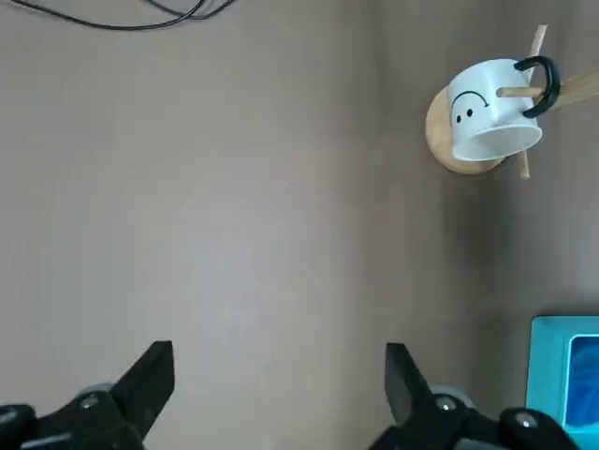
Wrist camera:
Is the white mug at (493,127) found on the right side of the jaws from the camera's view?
Yes.
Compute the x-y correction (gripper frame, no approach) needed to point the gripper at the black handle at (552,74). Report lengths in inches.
Go 10.1 in to the right and 7.0 in up.
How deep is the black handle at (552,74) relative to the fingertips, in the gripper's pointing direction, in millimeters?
Still 232 mm.
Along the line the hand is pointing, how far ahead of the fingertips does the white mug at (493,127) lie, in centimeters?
Around 24.9 cm to go.
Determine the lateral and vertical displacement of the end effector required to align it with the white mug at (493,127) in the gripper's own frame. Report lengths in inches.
The alignment correction needed for the white mug at (493,127) in the end effector's frame is 8.2 in to the right and 5.1 in up.
